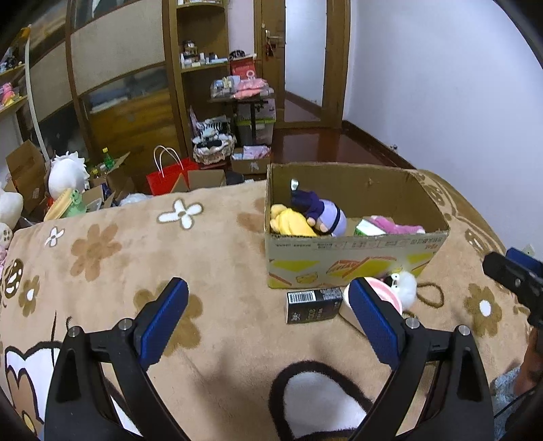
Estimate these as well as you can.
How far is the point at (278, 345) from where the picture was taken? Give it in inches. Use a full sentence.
The range from the camera to the point at (278, 345) is 8.6 in.
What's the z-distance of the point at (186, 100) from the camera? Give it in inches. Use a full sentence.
The range from the camera to the point at (186, 100) is 41.7 in.
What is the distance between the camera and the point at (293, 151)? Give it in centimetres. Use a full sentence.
From the viewpoint of this photo, the point at (293, 151) is 157.2 cm away.
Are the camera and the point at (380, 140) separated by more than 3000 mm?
Nope.
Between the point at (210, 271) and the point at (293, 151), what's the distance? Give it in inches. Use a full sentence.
The point at (293, 151) lies at a distance from the point at (210, 271) of about 56.8 in.
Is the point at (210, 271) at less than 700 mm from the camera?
Yep.
